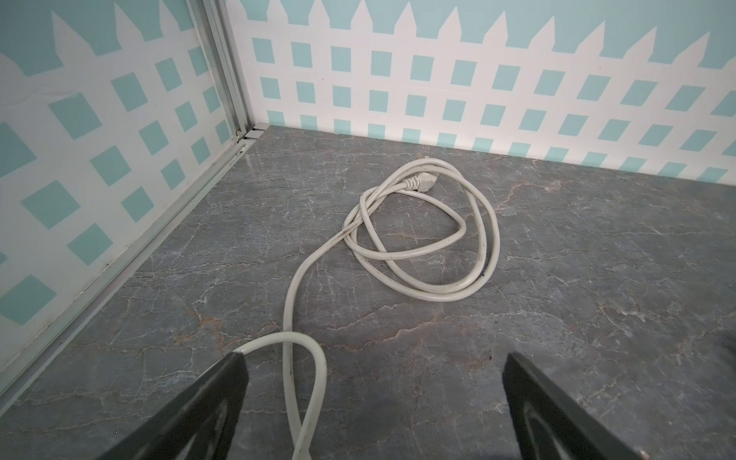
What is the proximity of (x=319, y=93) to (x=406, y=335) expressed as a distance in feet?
1.221

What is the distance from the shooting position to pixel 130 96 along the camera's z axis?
0.282 meters

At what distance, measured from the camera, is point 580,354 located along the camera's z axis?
196mm

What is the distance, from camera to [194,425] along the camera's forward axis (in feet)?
0.229

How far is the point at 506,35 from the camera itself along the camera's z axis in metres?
0.338

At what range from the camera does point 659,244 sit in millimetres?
281

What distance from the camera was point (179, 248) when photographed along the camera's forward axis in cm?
24.4

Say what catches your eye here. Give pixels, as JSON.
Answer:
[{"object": "coiled white cord", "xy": [422, 234]}]

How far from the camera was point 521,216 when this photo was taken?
0.300 m

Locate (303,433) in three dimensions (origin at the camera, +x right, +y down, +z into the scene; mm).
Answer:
(-35, 98, 127)

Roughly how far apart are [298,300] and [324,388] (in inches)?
3.40

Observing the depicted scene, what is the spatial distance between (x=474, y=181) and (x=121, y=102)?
16.32 inches

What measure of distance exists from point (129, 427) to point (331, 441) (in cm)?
12.0

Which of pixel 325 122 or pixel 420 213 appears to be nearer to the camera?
pixel 420 213

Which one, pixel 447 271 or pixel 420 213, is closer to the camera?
pixel 447 271

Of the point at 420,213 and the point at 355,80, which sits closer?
the point at 420,213

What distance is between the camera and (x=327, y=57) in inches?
15.10

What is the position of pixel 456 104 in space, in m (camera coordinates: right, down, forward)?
(0.130, -0.170, 0.399)
